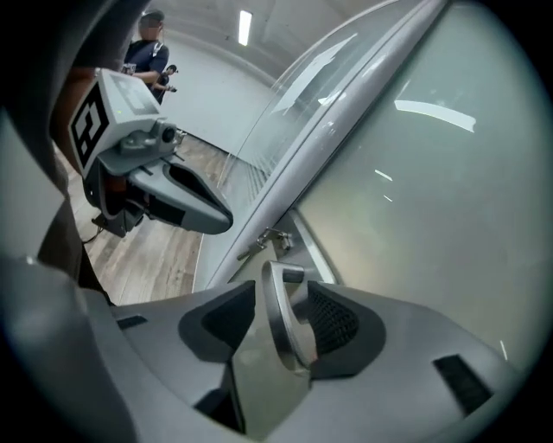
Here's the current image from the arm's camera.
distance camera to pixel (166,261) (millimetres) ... 947
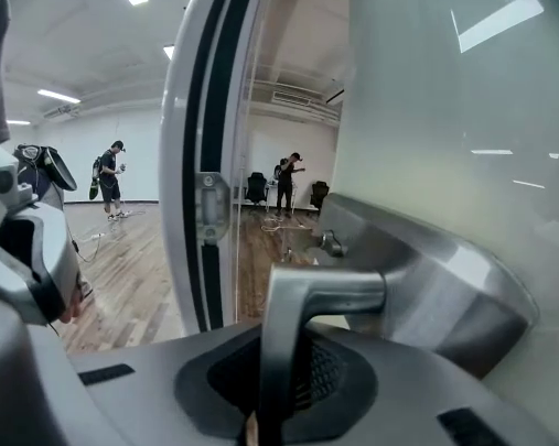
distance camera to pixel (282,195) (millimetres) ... 4748
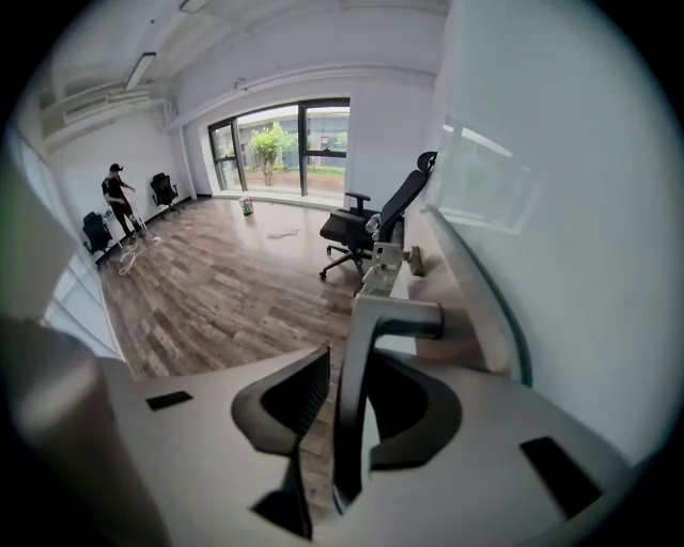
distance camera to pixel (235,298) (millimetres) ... 1322
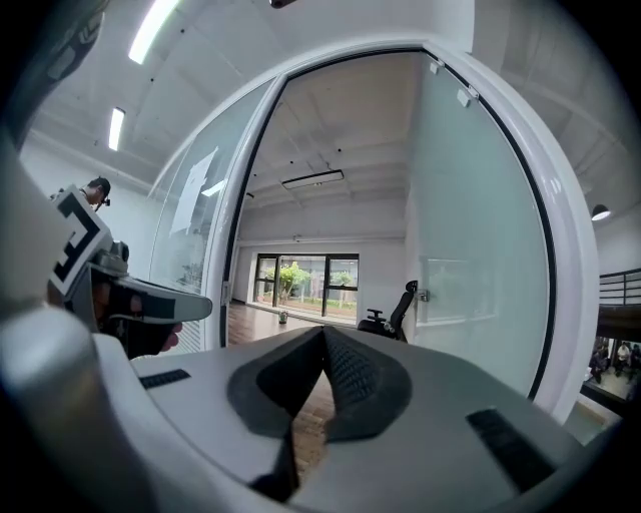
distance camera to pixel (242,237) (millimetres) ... 5428
